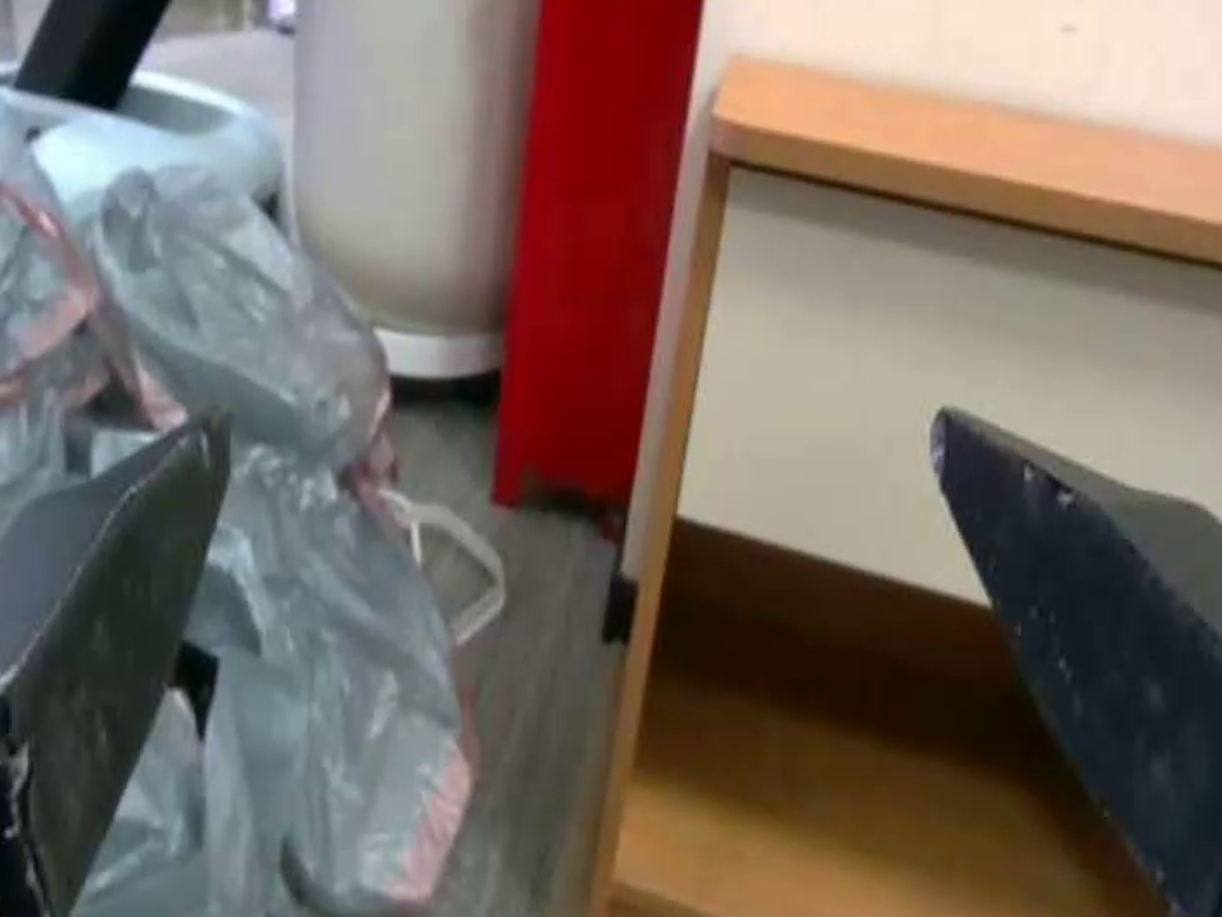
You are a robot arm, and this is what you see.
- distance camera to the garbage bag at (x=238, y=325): 82.7 centimetres
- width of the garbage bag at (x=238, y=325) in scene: 18.2 centimetres
